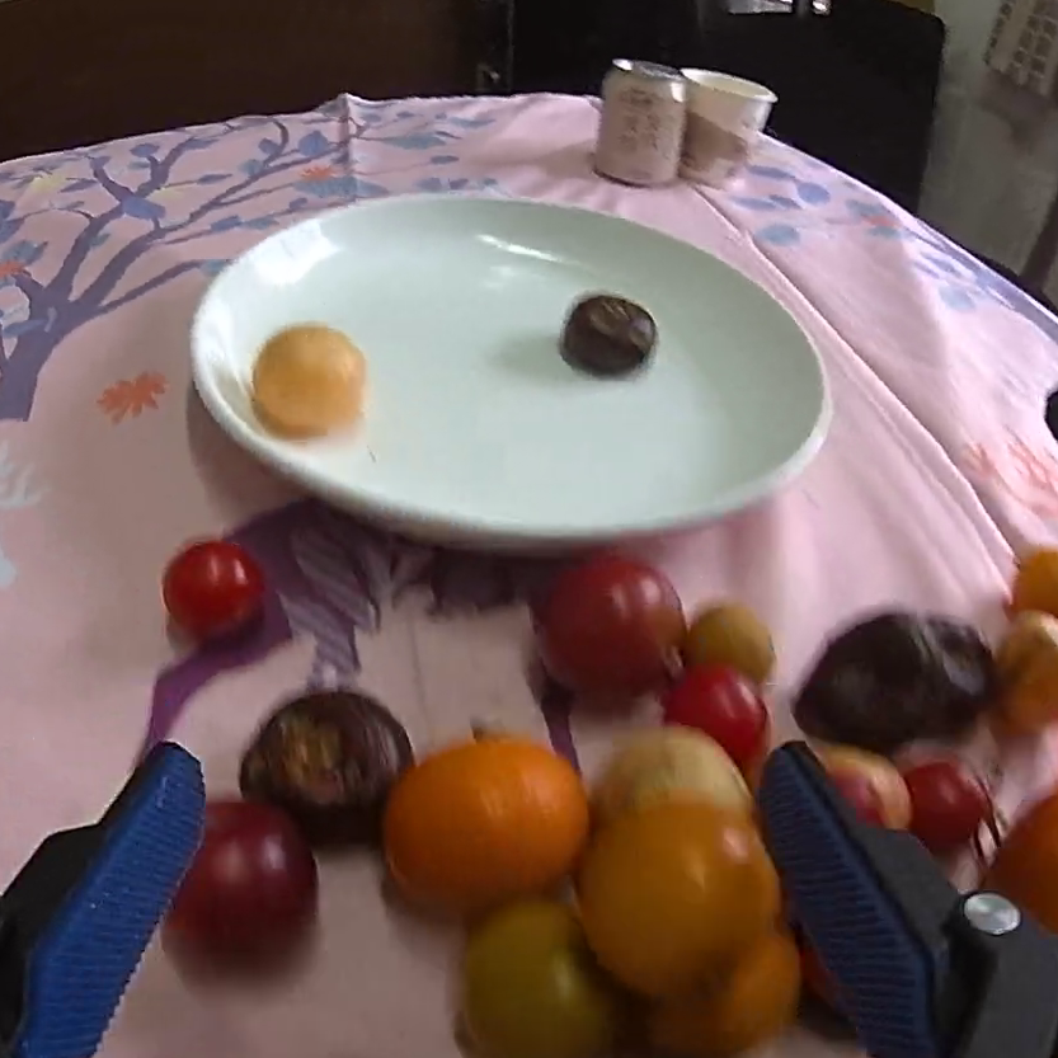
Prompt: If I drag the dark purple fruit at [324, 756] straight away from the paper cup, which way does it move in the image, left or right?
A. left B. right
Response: A.

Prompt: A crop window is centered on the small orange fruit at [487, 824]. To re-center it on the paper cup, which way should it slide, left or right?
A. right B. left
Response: A.

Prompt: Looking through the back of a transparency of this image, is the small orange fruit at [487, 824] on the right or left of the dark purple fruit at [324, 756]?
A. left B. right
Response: A.

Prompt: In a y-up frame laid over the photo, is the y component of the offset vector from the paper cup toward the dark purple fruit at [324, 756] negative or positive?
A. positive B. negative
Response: B.

